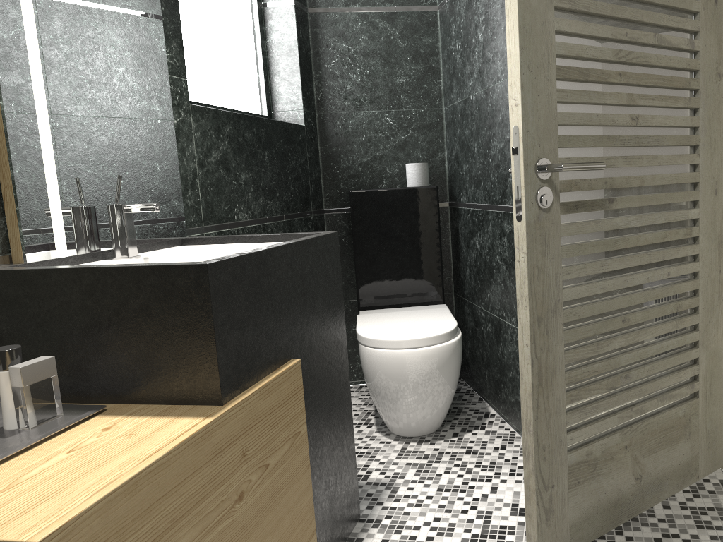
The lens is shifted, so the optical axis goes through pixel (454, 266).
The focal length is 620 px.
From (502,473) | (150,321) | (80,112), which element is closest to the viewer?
(150,321)

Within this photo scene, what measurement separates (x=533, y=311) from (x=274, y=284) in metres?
0.73

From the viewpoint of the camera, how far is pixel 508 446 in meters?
2.79

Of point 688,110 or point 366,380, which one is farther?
point 366,380

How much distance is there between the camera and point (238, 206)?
2.66 meters

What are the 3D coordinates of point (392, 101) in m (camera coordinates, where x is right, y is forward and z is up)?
(-0.36, 3.58, 0.95)

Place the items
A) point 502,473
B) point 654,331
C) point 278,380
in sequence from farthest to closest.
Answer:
point 502,473 → point 654,331 → point 278,380

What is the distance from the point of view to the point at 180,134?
2.27 meters

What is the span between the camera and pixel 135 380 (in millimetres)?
1415

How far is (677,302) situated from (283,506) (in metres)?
1.48

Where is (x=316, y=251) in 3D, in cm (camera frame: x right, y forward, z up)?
(-43, 193, 5)

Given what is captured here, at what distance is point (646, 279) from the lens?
2099mm

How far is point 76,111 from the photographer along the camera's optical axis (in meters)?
1.73

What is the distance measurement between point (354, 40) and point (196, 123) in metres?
1.41

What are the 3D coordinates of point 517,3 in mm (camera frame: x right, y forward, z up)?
(171, 1666, 709)

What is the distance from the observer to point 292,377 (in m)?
1.68

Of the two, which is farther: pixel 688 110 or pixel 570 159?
pixel 688 110

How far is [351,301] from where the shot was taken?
3695 mm

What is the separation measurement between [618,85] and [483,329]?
1.64 meters

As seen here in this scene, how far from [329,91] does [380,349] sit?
5.39 ft

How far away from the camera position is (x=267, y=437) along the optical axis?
1.53 meters

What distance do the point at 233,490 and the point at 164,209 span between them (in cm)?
112

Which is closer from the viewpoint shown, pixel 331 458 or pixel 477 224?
pixel 331 458
